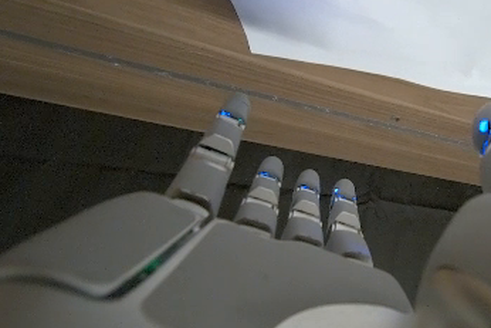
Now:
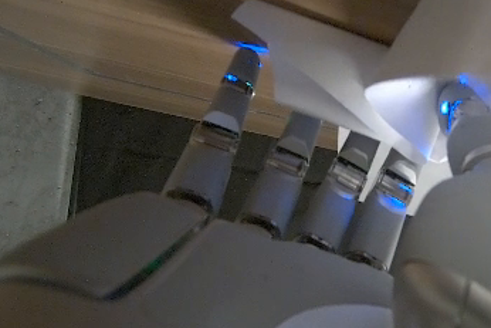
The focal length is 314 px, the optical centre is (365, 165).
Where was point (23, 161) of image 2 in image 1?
out of view
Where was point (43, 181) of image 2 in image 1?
out of view
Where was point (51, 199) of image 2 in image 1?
out of view
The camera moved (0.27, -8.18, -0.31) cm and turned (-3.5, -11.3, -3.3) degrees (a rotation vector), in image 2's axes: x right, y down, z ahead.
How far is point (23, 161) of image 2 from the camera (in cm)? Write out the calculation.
Match in image 1: out of view, so can't triangulate
Depth by eye ~ 54.4 cm
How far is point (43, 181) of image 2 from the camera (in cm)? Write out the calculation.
Match in image 1: out of view, so can't triangulate
Depth by eye ~ 59.1 cm
